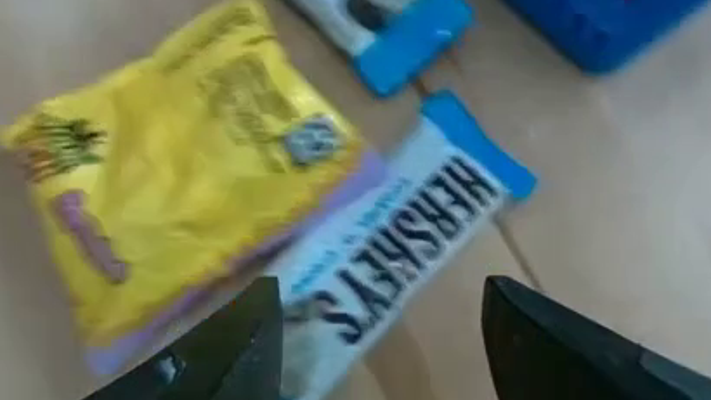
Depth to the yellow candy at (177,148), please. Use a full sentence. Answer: In camera coordinates, the yellow candy at (177,148) has a depth of 4.9 inches.
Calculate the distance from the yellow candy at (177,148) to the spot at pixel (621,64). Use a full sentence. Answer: Measured in 3D, the distance from the yellow candy at (177,148) to the spot at pixel (621,64) is 4.4 inches.
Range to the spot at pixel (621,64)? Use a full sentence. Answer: Seen from the camera, the spot at pixel (621,64) lies at a depth of 5.8 inches.
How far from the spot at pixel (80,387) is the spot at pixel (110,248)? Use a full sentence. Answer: Measured in 3D, the distance from the spot at pixel (110,248) to the spot at pixel (80,387) is 1.3 inches.
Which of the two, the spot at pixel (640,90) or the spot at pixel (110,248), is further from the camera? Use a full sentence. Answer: Between the spot at pixel (640,90) and the spot at pixel (110,248), the one lying at greater depth is the spot at pixel (640,90).
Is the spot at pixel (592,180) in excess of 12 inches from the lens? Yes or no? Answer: No.
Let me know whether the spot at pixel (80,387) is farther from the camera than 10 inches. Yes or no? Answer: No.
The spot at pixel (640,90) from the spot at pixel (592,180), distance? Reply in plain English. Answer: Straight-line distance, the spot at pixel (640,90) to the spot at pixel (592,180): 1.3 inches.
